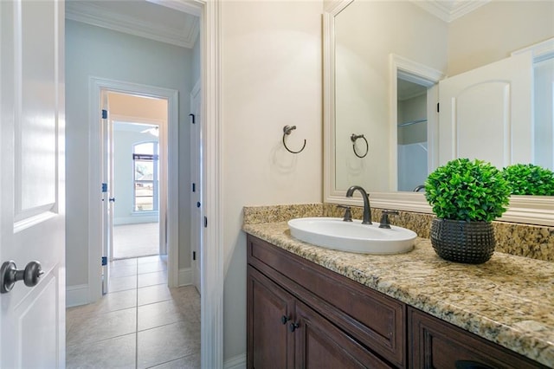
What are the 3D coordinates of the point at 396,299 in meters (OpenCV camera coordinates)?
(0.29, 0.28, 0.60)

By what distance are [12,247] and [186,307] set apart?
196cm

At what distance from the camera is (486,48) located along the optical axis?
98 cm

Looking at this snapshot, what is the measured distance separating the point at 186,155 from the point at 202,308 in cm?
185

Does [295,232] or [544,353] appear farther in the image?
[295,232]

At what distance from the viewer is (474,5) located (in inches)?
39.9

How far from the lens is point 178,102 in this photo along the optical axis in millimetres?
2705

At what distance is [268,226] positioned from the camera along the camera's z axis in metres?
1.32

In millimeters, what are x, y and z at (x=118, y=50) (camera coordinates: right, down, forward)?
(-1552, -1307, 2424)

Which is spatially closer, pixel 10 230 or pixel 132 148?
pixel 10 230

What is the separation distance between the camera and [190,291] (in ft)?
8.46

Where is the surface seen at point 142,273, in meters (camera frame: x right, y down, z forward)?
(-1.66, 1.10, 3.06)

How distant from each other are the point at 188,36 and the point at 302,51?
169 centimetres

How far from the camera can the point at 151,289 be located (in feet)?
8.52

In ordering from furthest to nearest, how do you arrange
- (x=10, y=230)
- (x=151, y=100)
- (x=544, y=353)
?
(x=151, y=100)
(x=10, y=230)
(x=544, y=353)

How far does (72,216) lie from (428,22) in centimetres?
298

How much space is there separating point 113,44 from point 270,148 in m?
2.15

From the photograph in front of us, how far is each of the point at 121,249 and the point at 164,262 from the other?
3.94 ft

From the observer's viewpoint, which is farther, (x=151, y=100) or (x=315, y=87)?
(x=151, y=100)

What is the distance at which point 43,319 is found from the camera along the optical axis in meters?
0.75

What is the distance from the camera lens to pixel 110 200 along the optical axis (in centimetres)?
328

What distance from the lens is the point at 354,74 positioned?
1.53 meters

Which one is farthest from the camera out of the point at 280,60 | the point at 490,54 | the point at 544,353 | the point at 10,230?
the point at 280,60
